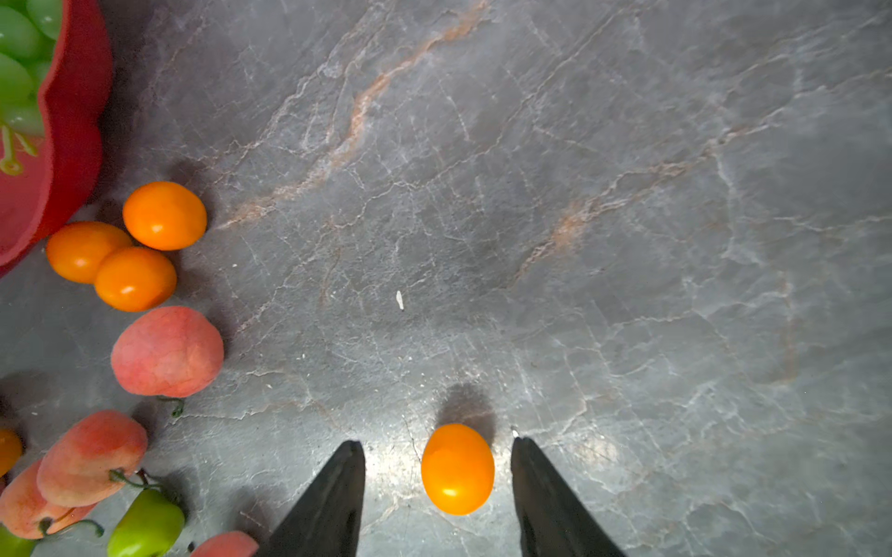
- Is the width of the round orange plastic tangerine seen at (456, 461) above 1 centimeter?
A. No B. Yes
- B.
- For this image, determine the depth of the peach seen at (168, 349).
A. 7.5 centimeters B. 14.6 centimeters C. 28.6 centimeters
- B.
